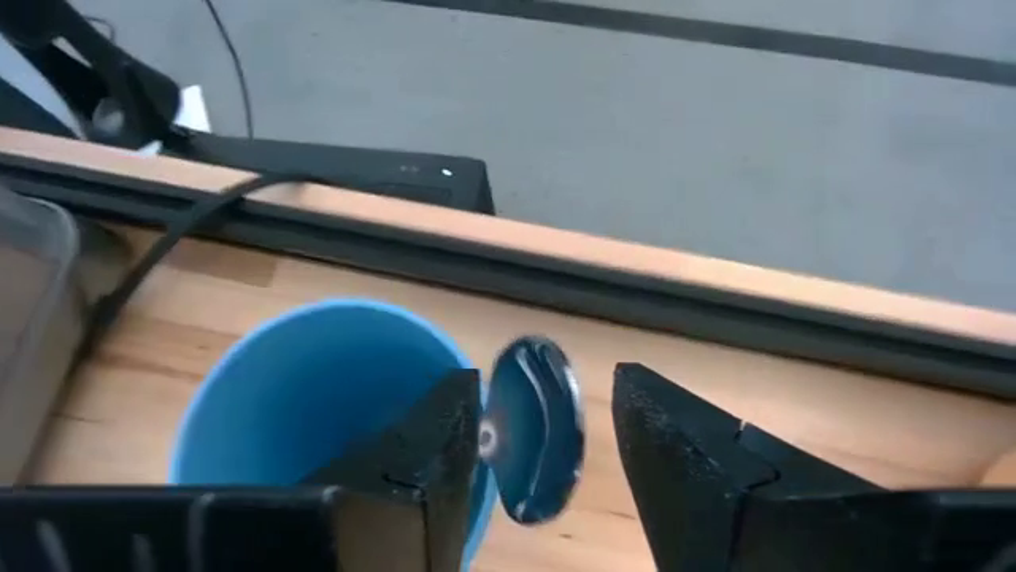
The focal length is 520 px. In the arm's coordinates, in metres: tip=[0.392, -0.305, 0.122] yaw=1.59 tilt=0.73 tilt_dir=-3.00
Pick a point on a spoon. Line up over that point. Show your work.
Spoon: pixel (532, 426)
Going straight down, the gripper lands at: (556, 397)
Offset right in the image: about -0.007 m
Offset up in the image: about -0.007 m
Image right, in the arm's axes = (cos(yaw), sin(yaw)) = (cos(1.59), sin(1.59)) = (-0.019, 1.000)
Image up, in the arm's axes = (-sin(yaw), cos(yaw)) = (-1.000, -0.019)
Move = offset right * image right + offset up * image up = -0.007 * (-0.019, 1.000) + (-0.007) * (-1.000, -0.019) = (0.007, -0.007) m
Goal = tip + move = (0.392, -0.305) + (0.007, -0.007) = (0.399, -0.312) m
Length of the move = sqrt(0.007^2 + (-0.007)^2) = 0.010 m
Lined up to begin with (within 0.02 m)? 0.010 < 0.02, so yes
